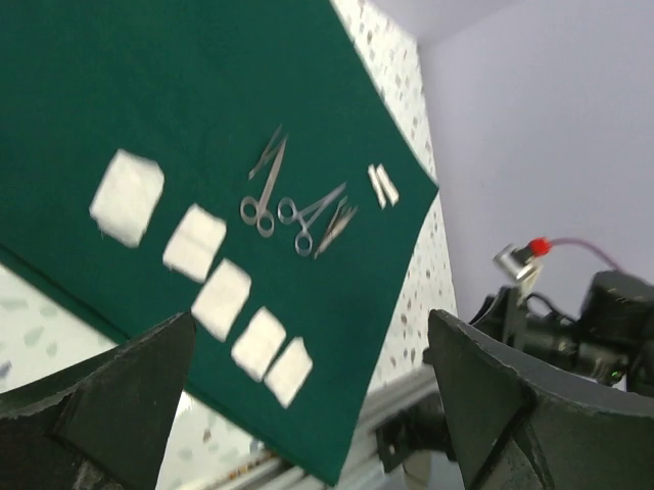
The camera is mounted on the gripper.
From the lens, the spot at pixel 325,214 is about 22.3 in away.
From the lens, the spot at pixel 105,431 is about 3.4 in away.
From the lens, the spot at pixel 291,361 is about 18.6 in away.
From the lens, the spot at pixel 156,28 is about 15.9 in away.
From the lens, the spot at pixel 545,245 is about 18.1 in away.
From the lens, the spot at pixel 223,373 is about 15.8 in away.
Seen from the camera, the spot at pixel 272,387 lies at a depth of 17.5 in.
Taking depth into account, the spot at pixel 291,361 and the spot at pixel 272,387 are 1.6 in apart.
